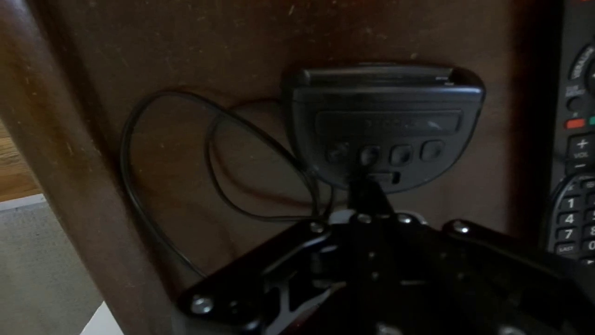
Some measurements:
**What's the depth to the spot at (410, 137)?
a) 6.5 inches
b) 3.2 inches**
a

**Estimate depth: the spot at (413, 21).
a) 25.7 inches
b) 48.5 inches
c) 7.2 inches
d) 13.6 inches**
c

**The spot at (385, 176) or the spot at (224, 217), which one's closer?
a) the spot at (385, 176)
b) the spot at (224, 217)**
a

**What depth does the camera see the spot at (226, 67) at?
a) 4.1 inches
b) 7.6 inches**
b

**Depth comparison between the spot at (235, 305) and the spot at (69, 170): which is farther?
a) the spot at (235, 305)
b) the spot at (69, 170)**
b

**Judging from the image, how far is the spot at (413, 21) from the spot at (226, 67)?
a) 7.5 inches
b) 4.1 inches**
b

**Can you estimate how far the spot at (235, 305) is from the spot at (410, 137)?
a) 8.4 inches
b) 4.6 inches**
b

